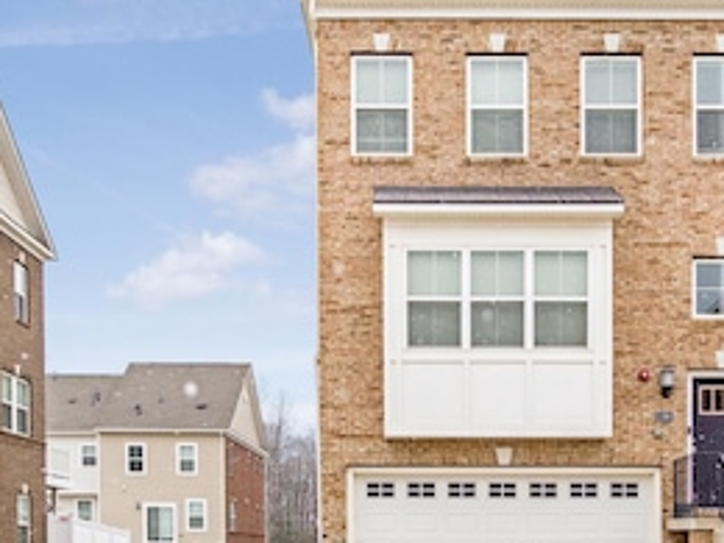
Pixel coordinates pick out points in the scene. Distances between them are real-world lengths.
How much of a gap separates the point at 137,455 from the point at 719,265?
31.1m

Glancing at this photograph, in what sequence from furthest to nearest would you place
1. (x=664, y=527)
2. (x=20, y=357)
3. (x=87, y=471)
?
(x=87, y=471) → (x=20, y=357) → (x=664, y=527)

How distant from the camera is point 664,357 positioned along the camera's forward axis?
1660 cm

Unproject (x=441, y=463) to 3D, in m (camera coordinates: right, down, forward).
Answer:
(1.15, 2.76, 16.68)

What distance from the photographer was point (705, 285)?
54.9 ft

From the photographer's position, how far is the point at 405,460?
1673cm

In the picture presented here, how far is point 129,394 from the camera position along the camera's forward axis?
45440mm

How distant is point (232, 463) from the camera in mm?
44940

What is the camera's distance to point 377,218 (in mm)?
17074

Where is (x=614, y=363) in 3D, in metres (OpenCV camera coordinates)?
(3.64, 1.33, 16.58)

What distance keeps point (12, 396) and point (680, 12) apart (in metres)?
18.7

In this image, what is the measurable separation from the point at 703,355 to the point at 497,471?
136 inches

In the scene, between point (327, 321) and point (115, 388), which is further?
point (115, 388)

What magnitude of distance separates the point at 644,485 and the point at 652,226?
3.79 m

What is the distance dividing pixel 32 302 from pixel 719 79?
19.3m

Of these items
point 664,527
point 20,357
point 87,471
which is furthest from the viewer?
point 87,471

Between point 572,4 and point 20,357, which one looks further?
point 20,357

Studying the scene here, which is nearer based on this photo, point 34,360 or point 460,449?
point 460,449

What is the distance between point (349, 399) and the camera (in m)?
16.9

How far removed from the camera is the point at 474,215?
16.5 meters

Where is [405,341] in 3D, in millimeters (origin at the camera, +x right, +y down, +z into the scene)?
(628, 991, 16578)

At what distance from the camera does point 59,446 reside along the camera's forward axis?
41.1m

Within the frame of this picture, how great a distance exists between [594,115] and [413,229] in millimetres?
3241
